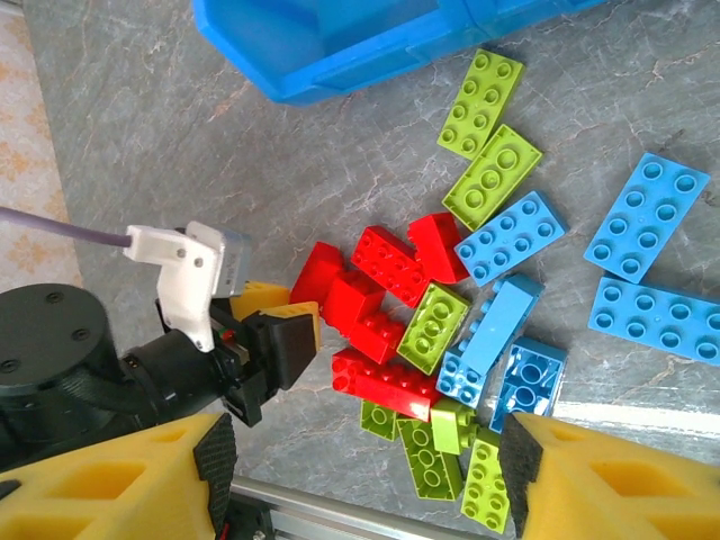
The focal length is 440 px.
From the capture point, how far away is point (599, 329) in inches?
9.88

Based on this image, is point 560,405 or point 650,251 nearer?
point 650,251

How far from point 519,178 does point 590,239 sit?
2.21 inches

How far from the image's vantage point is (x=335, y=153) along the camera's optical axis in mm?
359

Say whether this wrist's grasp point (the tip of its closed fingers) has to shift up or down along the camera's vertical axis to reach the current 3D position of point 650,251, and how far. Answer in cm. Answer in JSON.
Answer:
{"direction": "up", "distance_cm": 4.3}

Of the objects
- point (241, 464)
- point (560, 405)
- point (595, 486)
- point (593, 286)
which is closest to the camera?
point (595, 486)

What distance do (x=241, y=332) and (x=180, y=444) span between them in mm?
221

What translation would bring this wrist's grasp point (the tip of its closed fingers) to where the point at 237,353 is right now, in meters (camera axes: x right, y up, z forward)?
(-0.080, -0.020, 0.182)

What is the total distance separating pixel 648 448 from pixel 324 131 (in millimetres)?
333

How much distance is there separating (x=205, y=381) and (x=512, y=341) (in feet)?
0.672

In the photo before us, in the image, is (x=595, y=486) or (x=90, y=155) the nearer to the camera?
(x=595, y=486)

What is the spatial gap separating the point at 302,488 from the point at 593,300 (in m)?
0.338

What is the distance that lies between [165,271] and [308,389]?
19.7 centimetres

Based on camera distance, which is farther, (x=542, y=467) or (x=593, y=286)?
(x=593, y=286)

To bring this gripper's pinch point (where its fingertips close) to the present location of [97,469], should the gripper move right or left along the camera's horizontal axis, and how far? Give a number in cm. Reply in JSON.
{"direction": "left", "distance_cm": 4.3}

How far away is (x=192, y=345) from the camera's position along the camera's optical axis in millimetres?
283

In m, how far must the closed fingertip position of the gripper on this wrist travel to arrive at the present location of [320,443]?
0.356

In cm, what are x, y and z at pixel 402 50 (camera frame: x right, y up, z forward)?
(2.2, 12.9, 26.1)

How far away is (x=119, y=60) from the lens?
1.689 feet

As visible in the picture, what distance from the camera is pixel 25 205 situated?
675 millimetres

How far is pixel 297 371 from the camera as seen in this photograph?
322 mm

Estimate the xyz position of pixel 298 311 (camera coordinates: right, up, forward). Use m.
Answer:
(-0.048, -0.033, 0.324)

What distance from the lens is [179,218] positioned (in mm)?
492

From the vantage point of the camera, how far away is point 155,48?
47.3 centimetres

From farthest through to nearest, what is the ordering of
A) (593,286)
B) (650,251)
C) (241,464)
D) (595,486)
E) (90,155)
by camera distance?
1. (90,155)
2. (241,464)
3. (593,286)
4. (650,251)
5. (595,486)

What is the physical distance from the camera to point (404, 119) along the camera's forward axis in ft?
1.053

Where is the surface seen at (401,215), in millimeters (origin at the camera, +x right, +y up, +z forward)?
(28, 39, 334)
